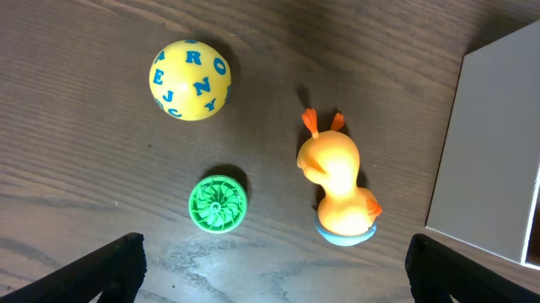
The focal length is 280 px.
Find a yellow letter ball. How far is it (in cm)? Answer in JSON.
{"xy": [190, 80], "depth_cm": 20.2}
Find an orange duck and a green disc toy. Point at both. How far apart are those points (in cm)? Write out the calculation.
Orange duck: at (339, 187), depth ≈ 22.9 cm
Green disc toy: at (218, 203), depth ≈ 24.0 cm
Difference in the image plane ≈ 10.4 cm
Depth difference = 24.0 − 22.9 = 1.1 cm
Distance = √(difference in the image plane² + depth difference²) = √(10.4² + 1.1²) = 10.5 cm
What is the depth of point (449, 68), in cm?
28.6
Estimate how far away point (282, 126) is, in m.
0.271
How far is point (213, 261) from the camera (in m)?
0.263
